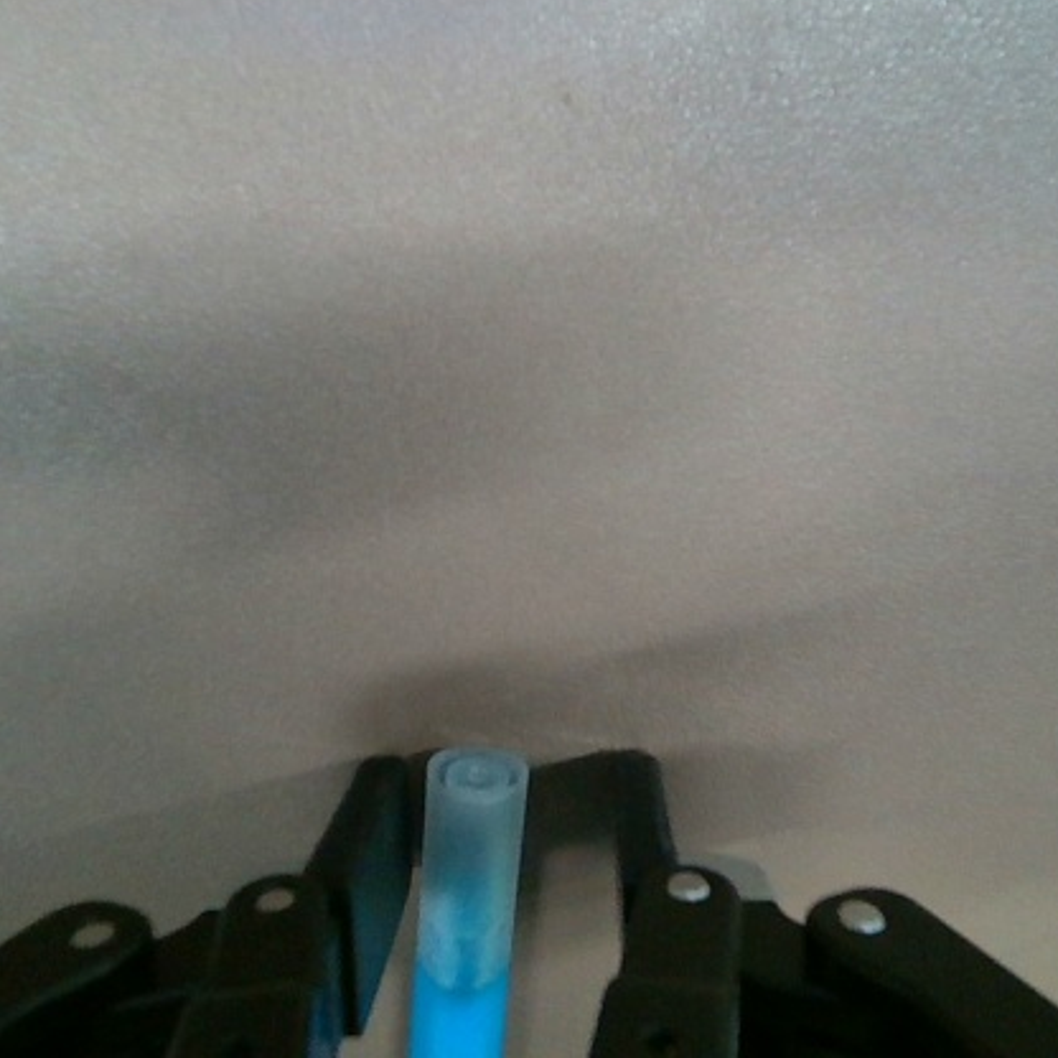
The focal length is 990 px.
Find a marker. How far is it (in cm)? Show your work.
Location: (464, 855)
Edges: (420, 901), (516, 907)
Size in the image = √((516 - 420)² + (907 - 901)²) = 96 px
Physical size ≈ 1.4 cm
Depth = focal length · physical size / size in the image = 990 · 1.4 / 96 = 14.4 cm
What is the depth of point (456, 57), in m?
0.13
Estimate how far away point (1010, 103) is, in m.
0.14
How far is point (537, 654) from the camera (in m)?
0.15
